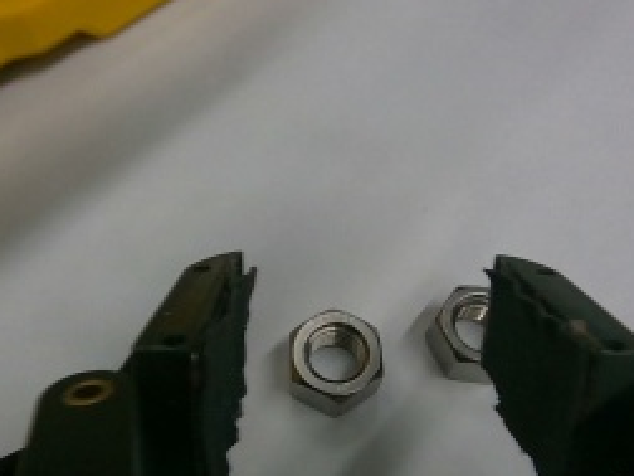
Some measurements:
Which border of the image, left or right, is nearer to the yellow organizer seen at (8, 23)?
left

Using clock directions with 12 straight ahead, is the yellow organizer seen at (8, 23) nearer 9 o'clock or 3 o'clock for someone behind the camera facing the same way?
9 o'clock

